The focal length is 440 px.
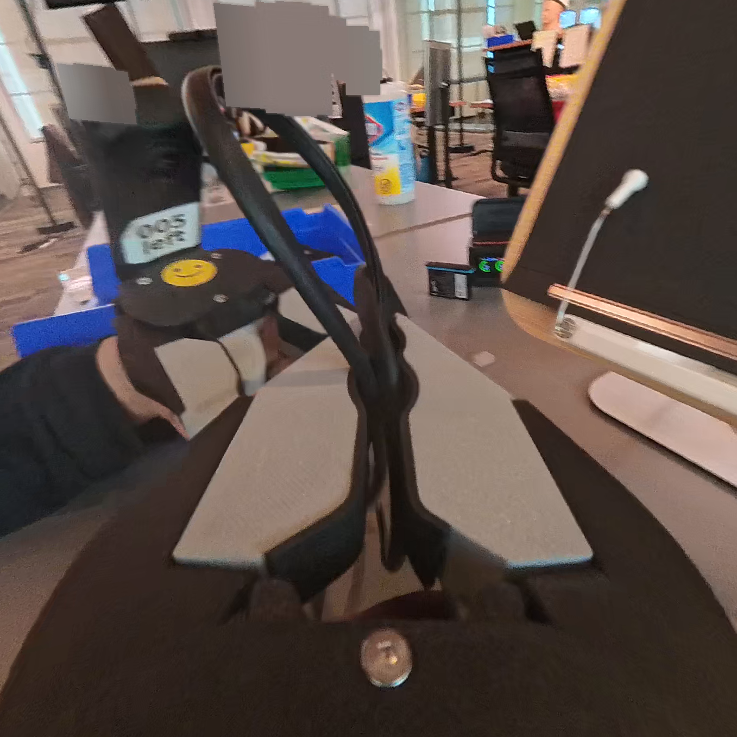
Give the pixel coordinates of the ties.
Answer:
(292, 242)

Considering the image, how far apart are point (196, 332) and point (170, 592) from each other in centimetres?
16.2

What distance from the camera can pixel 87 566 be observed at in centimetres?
6.5

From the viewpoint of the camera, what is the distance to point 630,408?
31.0 cm

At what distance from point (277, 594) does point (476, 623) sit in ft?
0.086

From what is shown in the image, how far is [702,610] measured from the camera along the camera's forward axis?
5.7 cm

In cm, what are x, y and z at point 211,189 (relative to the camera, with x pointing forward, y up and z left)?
(131.5, 53.9, 46.5)

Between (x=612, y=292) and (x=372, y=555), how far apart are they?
0.200 meters

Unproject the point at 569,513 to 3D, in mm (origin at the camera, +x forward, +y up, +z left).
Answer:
(70, -23, -33)

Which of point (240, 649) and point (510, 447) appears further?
point (510, 447)

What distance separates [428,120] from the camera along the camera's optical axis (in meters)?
1.873

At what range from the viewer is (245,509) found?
0.237 ft

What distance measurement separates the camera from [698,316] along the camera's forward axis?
206 millimetres

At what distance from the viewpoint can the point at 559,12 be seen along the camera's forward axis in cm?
425.4

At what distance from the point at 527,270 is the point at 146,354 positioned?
0.755ft

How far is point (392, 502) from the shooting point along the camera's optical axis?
0.308 feet

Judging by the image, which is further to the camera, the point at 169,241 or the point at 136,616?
the point at 169,241
